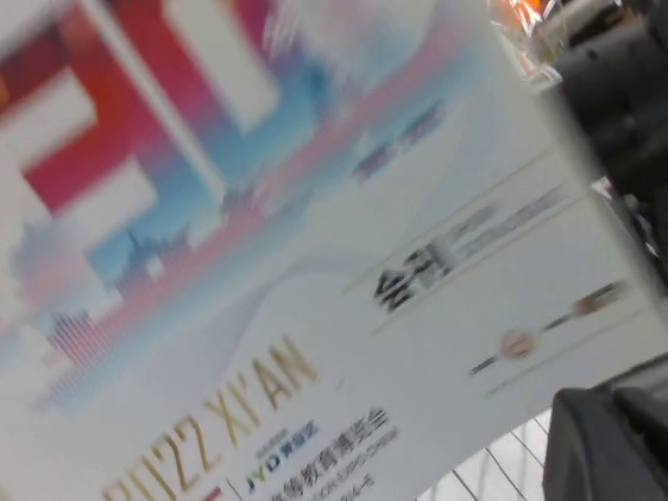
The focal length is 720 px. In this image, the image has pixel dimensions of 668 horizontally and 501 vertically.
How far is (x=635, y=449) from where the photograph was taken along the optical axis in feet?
0.296

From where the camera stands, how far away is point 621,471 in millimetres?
85

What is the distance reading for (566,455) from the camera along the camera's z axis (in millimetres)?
102

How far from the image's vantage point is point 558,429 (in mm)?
109

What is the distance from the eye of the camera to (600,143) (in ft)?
1.090
